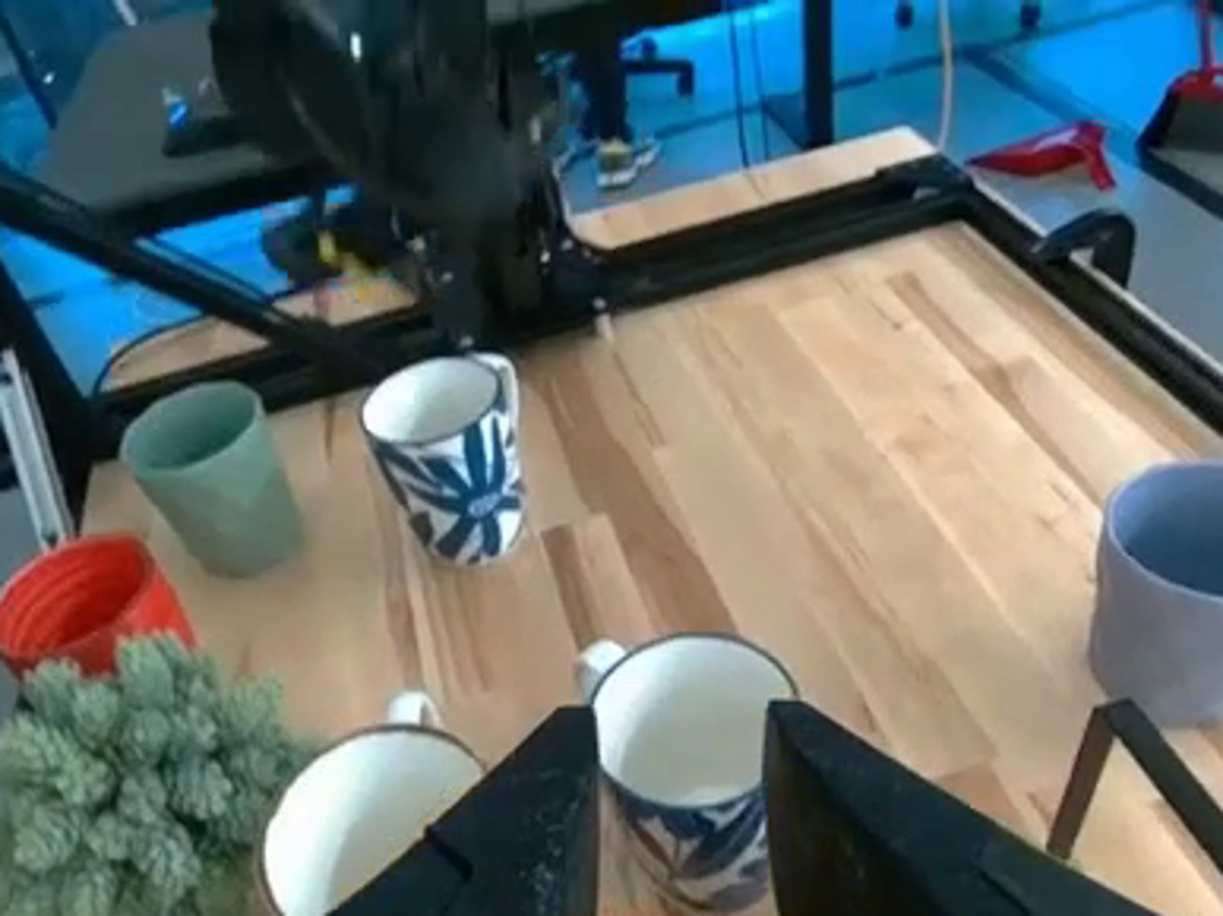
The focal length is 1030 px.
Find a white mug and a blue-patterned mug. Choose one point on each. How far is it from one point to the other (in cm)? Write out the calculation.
White mug: at (387, 778), depth: about 41.3 cm
Blue-patterned mug: at (681, 693), depth: about 43.1 cm
Gap across the image: about 12.4 cm
Depth gap = 43.1 - 41.3 = 1.8 cm
Total distance = sqrt(gap across the image^2 + depth gap^2) = sqrt(12.4^2 + 1.8^2) = 12.5 cm
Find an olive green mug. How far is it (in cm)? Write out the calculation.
Location: (197, 453)
Edge pixels: (178, 392), (239, 574)
Size in pixels = sqrt((239 - 178)^2 + (574 - 392)^2) = 192 px
Real size: about 12.3 cm
Depth = focal length * real size / size in pixels = 1030 * 12.3 / 192 = 66.0 cm
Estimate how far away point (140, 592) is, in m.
0.511
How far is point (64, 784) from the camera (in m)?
0.399
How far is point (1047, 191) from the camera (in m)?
2.573
